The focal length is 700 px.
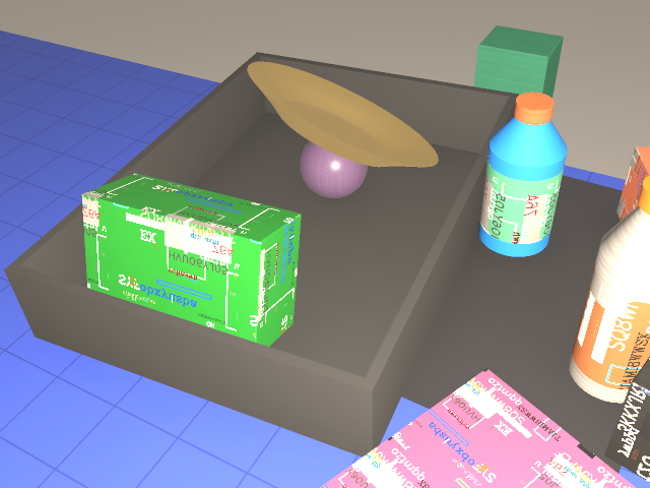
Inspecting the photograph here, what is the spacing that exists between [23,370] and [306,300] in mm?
231

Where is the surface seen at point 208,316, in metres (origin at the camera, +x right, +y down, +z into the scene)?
(-0.087, 0.054, 0.523)

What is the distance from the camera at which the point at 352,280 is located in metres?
0.611

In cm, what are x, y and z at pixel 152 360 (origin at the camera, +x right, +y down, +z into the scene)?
(-12.8, 8.6, 52.0)

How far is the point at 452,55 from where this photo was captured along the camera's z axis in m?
2.665

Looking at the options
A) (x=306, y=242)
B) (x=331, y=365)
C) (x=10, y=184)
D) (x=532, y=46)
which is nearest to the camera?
(x=331, y=365)

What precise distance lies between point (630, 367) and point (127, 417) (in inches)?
14.06

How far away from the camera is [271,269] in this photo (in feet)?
1.668

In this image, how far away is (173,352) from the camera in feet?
1.643

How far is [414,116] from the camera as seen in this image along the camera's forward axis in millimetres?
760

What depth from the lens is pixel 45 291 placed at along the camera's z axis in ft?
1.724

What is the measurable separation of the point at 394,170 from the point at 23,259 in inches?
14.71

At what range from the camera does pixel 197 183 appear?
0.735m

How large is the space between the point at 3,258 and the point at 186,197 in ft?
0.759

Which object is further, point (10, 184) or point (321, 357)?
point (10, 184)

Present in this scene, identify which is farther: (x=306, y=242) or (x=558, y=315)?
(x=306, y=242)

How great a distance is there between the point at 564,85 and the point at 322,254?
2065 millimetres

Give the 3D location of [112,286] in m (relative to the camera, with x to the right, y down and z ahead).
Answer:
(-0.168, 0.033, 0.554)

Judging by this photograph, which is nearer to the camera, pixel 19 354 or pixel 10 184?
pixel 19 354

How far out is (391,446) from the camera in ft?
1.526

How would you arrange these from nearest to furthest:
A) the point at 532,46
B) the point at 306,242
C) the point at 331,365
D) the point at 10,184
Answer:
the point at 331,365, the point at 306,242, the point at 10,184, the point at 532,46

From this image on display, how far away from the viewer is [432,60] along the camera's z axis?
2.641 metres

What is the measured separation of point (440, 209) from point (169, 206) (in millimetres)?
277
